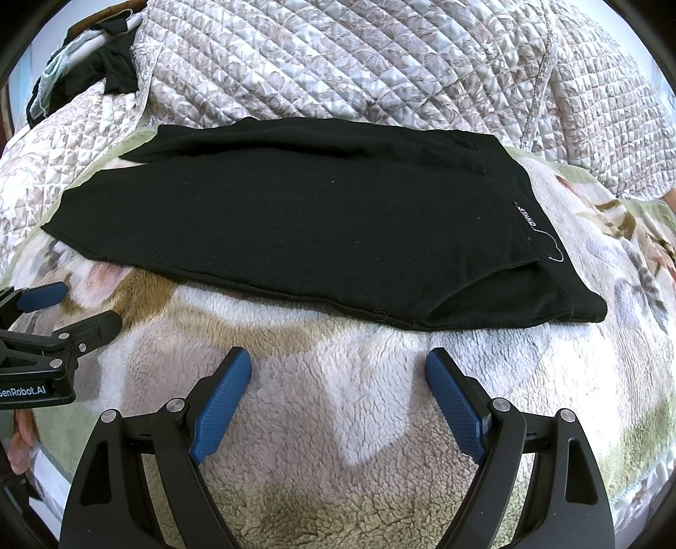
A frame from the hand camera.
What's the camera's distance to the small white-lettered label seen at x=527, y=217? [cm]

Somewhere near 16.5 centimeters.

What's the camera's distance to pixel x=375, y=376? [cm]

Somewhere near 10.3 centimeters.

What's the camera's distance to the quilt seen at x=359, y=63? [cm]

Somewhere near 30.5 centimeters.

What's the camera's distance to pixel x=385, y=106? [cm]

Somewhere near 34.3 centimeters.

